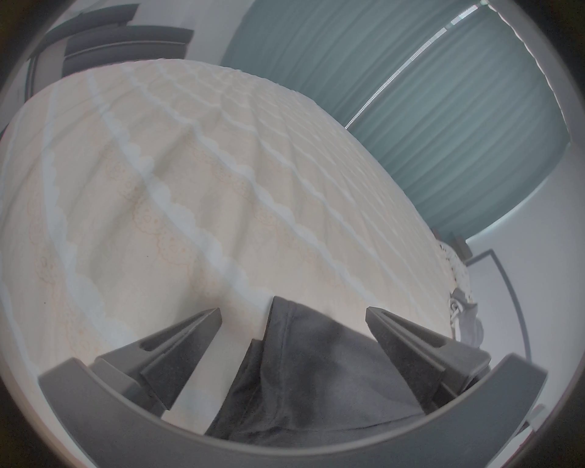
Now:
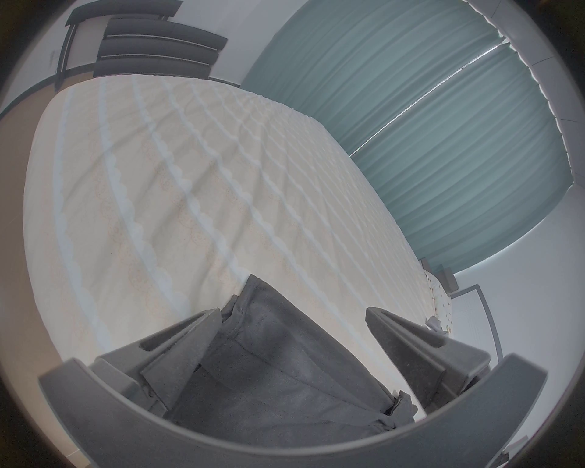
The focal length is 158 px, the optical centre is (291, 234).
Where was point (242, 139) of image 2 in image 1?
[226, 107]
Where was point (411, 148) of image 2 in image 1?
[408, 114]
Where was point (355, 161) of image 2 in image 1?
[352, 133]
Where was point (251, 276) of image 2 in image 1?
[277, 300]
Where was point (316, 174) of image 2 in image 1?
[322, 144]
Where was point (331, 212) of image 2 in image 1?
[351, 186]
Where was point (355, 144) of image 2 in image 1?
[348, 116]
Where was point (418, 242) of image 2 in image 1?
[426, 212]
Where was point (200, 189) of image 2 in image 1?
[169, 168]
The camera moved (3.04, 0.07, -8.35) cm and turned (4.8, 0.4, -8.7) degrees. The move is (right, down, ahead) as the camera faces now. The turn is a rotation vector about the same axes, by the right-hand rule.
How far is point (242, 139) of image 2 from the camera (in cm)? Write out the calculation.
Same point in image 1: (226, 107)
Lens distortion: too large to triangulate
Estimated depth ≈ 31.0 cm
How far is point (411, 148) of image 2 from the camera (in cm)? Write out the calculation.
Same point in image 1: (408, 114)
Lens distortion: too large to triangulate
Estimated depth ≈ 105.9 cm
